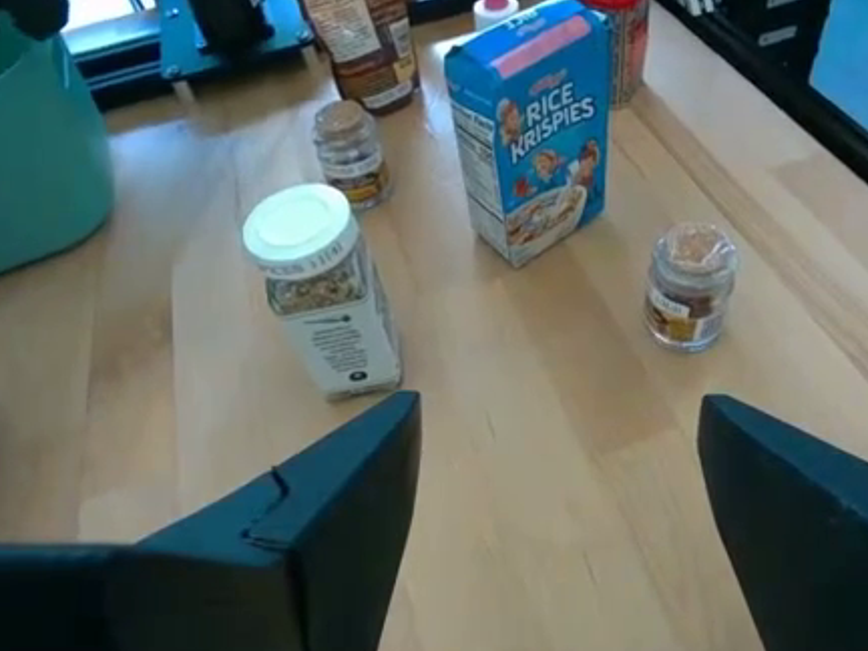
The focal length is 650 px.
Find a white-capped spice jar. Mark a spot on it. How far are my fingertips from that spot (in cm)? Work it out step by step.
Where the fingertips would meet: at (558, 421), depth ~ 11.0 cm
White-capped spice jar: at (316, 290), depth ~ 27.0 cm
Forward = object depth - fingertip depth = 27.0 - 11.0 = 16.0 cm
Right of the fingertips ~ -8.5 cm
Down from the fingertips ~ -2.6 cm
Distance = sqrt(forward**2 + right**2 + down**2) = sqrt(16.0**2 + (-8.5)**2 + (-2.6)**2) = 18.3 cm
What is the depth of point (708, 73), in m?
0.489
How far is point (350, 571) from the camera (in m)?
0.073
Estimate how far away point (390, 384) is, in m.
0.332
